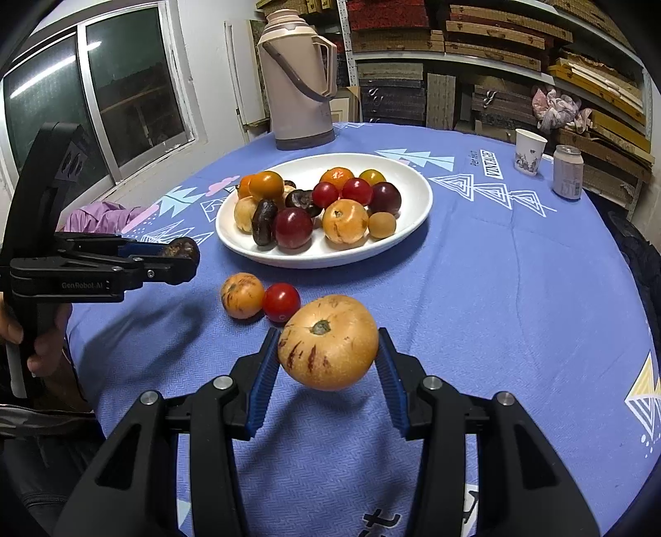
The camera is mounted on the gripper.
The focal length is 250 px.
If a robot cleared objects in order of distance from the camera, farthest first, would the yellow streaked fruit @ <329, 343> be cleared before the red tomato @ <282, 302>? no
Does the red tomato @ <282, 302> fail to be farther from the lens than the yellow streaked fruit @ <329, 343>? no
